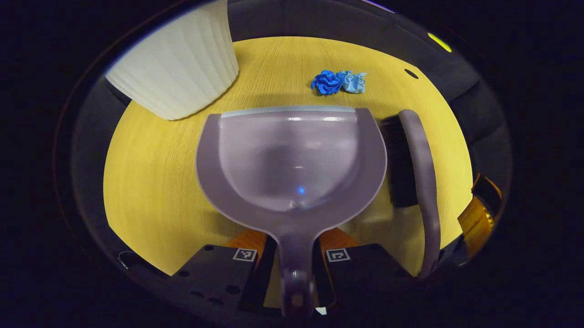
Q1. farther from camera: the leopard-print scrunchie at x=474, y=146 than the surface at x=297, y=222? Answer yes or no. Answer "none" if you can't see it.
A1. none

Q2. Tell me the distance from the viewpoint to the pale purple dustpan at x=292, y=155. Answer "none" if you can't see it.
A2. Roughly 17.2 cm.

